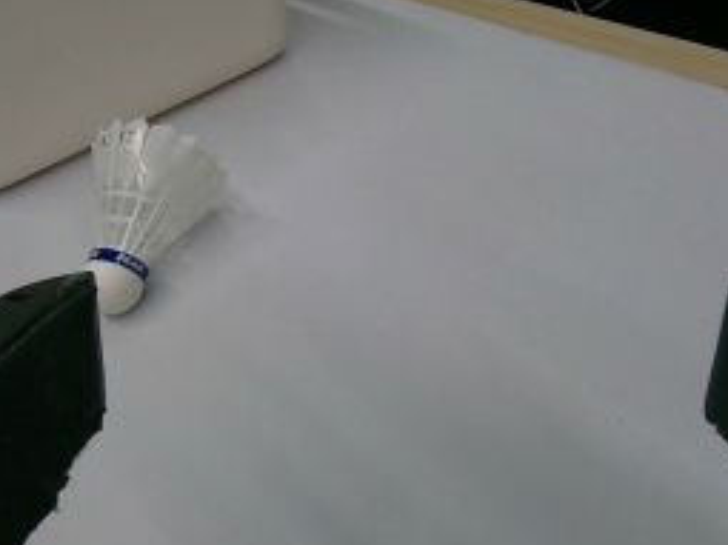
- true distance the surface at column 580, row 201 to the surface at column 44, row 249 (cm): 26.0
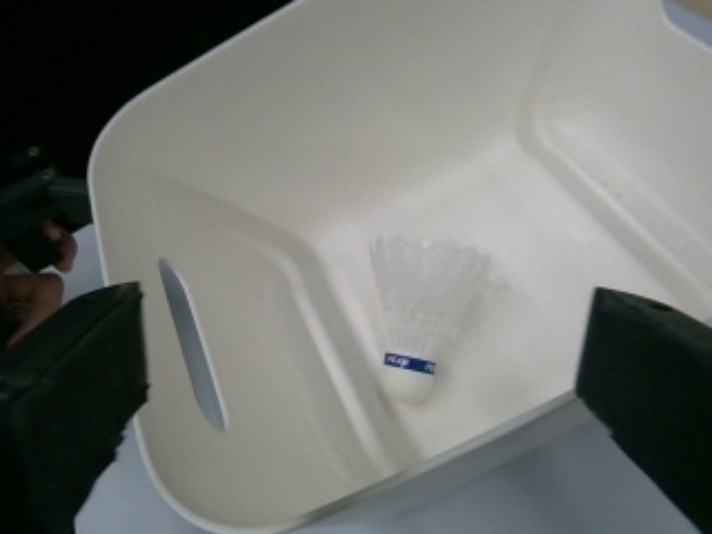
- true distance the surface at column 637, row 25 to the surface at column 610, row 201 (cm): 9.1
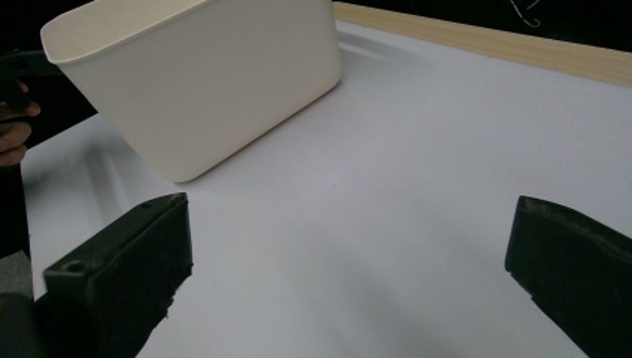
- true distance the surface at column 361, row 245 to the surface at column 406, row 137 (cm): 11.9
